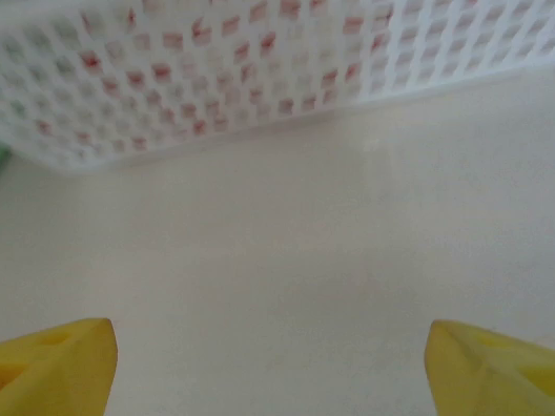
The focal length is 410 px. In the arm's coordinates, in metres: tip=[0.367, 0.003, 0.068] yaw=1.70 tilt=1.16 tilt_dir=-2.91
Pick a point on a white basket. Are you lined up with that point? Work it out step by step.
White basket: at (221, 38)
Where the gripper would land if lowered straight down: (305, 397)
Offset right in the picture ≈ -0.013 m
Offset up in the picture ≈ 0.096 m
Picture right, in the arm's axes = (cos(yaw), sin(yaw)) = (cos(1.70), sin(1.70)) = (-0.129, 0.992)
Picture up, in the arm's axes = (-sin(yaw), cos(yaw)) = (-0.992, -0.129)
Move = offset right * picture right + offset up * picture up = -0.013 * (-0.129, 0.992) + 0.096 * (-0.992, -0.129) = (-0.094, -0.025) m
New position = tip + move = (0.367, 0.003) + (-0.094, -0.025) = (0.273, -0.022) m
Length of the move = sqrt((-0.094)^2 + (-0.025)^2) = 0.097 m
Lined up (within 0.02 m)? 0.097 >= 0.02, so no
